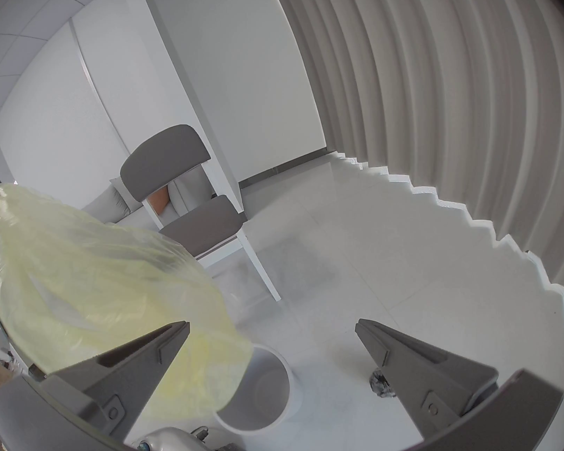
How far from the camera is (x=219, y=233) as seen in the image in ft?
1.72

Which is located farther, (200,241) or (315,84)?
(315,84)

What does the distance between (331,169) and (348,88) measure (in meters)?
0.74

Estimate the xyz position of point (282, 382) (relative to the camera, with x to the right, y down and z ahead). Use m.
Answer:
(0.009, 0.535, 0.495)

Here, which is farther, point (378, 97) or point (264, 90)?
point (264, 90)

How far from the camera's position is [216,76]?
140.3 centimetres

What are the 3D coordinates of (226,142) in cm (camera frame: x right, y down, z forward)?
(-57.1, -87.4, 175.8)

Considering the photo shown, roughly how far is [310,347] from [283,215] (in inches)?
36.30

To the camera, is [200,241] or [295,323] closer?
[200,241]

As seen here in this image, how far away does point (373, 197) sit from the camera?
116.7 cm

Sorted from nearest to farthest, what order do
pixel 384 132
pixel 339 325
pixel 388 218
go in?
pixel 339 325
pixel 388 218
pixel 384 132

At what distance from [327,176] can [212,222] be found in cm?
128.2

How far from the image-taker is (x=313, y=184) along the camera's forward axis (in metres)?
1.59

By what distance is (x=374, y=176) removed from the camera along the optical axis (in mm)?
1389

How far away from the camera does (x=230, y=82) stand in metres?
1.47

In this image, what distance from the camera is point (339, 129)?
1.68m

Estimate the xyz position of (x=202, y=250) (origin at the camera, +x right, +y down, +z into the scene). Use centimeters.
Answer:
(-23.9, 7.3, 50.9)

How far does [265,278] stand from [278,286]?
181 millimetres

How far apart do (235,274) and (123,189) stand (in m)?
1.48

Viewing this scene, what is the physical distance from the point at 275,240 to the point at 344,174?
931 millimetres

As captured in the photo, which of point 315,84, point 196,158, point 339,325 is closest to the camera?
point 339,325

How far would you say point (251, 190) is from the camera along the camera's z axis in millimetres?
1936

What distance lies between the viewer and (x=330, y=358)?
1.722 feet
